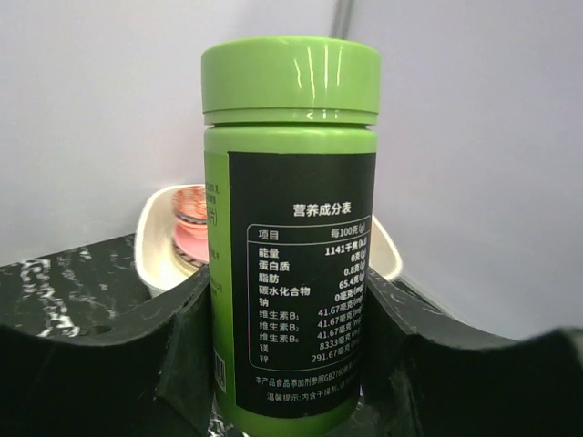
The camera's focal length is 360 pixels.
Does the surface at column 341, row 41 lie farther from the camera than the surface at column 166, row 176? No
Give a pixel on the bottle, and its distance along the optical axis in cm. column 290, row 182, 8.4 cm
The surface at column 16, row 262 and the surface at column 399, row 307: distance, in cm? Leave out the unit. 74.4
